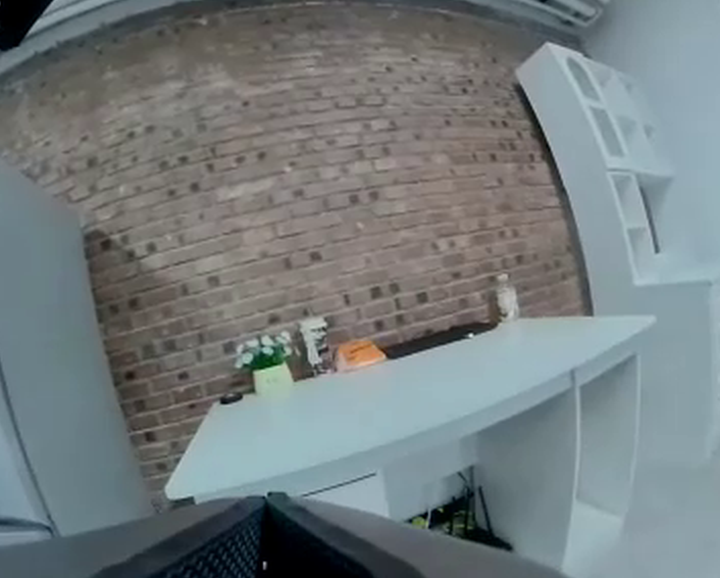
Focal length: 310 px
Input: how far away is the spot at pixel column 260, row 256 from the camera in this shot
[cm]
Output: 100.4 centimeters
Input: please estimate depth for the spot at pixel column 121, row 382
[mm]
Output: 782 millimeters
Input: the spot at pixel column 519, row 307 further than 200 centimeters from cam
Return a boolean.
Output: false
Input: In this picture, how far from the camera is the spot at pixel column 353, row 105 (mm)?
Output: 1210 millimeters
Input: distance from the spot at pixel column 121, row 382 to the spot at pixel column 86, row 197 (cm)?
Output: 69.7 centimeters
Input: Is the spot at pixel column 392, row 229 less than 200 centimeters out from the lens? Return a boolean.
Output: true
